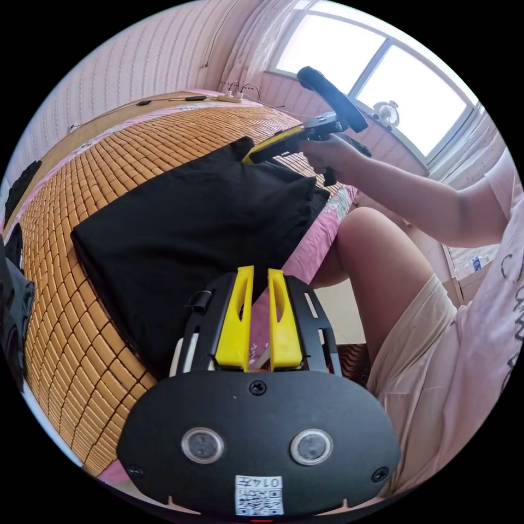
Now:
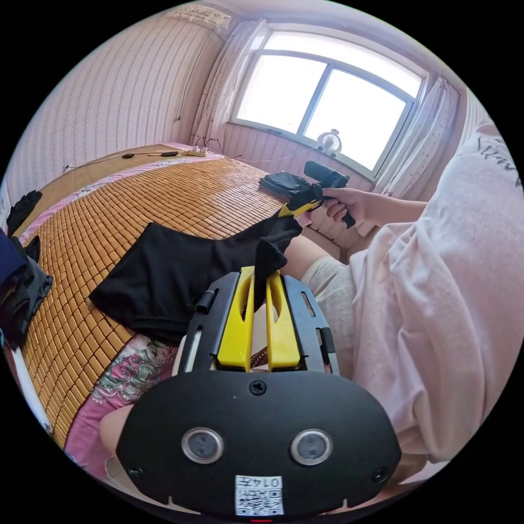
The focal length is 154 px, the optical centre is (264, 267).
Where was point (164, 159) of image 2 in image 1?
[188, 103]
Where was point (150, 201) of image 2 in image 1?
[171, 149]
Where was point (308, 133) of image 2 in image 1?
[362, 98]
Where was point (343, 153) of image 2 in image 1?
[399, 128]
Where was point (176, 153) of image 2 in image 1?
[204, 98]
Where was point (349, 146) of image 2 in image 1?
[406, 123]
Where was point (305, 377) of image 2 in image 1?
on the gripper
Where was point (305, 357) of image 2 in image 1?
on the gripper
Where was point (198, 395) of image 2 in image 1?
on the gripper
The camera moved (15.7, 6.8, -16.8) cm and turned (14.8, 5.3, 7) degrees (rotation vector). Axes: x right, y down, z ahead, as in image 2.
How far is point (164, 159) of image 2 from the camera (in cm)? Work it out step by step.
Same point in image 1: (188, 103)
Lens distortion: too large to triangulate
Depth by eye ≈ 93.4 cm
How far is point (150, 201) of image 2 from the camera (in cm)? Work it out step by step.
Same point in image 1: (171, 149)
Lens distortion: too large to triangulate
Depth by eye ≈ 53.8 cm
